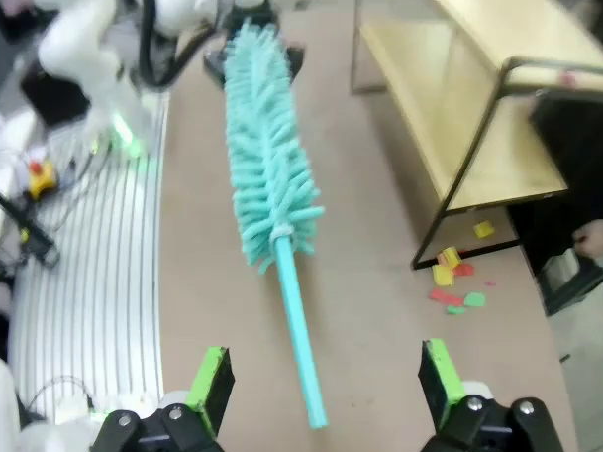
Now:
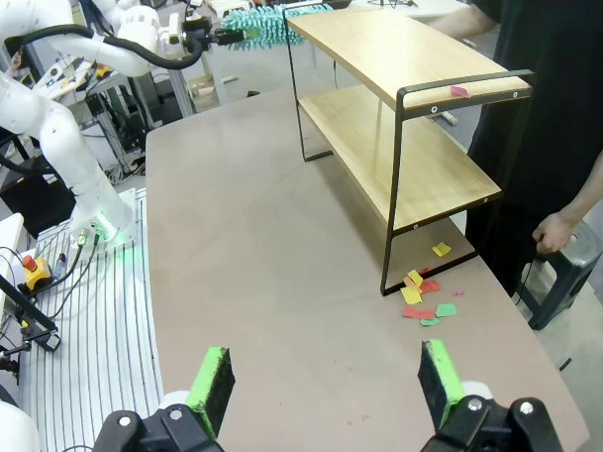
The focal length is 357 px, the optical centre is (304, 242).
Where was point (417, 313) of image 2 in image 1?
[445, 297]
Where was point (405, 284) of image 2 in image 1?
[438, 262]
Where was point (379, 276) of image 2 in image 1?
[414, 248]
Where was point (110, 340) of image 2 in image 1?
[111, 260]
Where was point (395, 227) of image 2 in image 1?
[449, 206]
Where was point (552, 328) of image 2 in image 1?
[559, 318]
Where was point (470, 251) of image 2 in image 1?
[513, 238]
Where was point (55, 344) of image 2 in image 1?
[54, 260]
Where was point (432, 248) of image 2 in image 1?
[474, 225]
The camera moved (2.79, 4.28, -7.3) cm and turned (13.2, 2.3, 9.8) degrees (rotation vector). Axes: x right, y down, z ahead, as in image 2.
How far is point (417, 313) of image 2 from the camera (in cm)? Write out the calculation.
Same point in image 1: (445, 297)
Lens distortion: too large to triangulate
Depth ≈ 55.4 cm
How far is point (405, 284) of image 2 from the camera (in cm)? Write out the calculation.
Same point in image 1: (438, 262)
Lens distortion: too large to triangulate
Depth ≈ 58.7 cm
